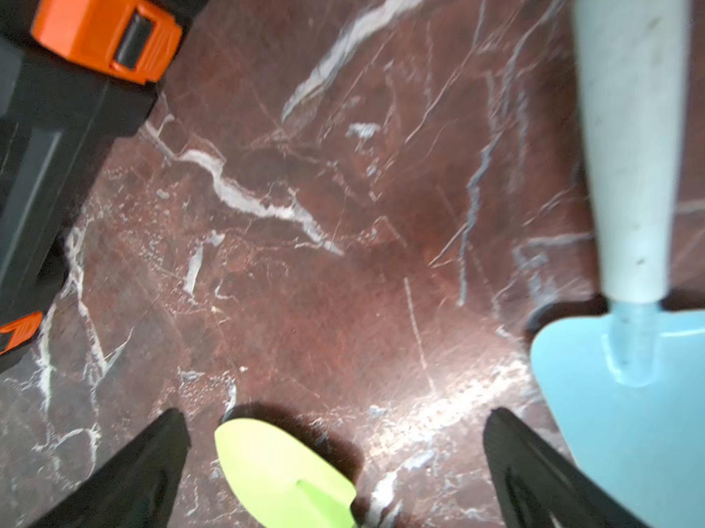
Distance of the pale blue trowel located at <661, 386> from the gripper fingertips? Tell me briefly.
Right now, the pale blue trowel located at <661, 386> is 137mm from the gripper tips.
